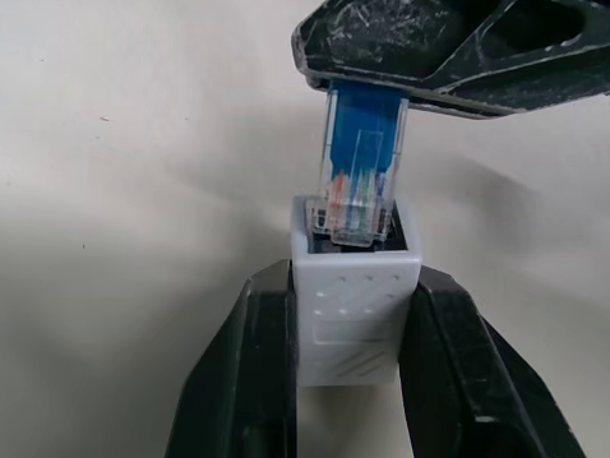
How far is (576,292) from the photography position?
11.7 cm

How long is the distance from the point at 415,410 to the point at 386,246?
1.06 inches

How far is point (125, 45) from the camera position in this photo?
0.456 ft

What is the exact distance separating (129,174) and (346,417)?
2.85 inches

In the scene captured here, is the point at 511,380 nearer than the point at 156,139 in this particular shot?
Yes

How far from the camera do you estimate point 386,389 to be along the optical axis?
98mm

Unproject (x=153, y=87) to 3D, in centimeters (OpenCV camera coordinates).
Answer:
(-3.9, -3.7, 13.3)

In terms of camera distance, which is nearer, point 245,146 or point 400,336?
point 400,336

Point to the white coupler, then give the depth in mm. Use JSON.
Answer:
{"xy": [355, 302], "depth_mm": 83}

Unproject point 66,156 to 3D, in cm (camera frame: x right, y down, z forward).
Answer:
(-5.5, -1.7, 11.7)

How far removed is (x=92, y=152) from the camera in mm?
119

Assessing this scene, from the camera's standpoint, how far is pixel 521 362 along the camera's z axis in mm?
69

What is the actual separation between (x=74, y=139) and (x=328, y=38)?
77mm

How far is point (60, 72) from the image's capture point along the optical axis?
0.130 meters

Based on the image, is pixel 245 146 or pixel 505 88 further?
pixel 245 146

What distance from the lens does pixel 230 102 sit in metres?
0.134

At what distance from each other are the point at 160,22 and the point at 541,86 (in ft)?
0.378

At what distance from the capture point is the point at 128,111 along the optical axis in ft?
0.416
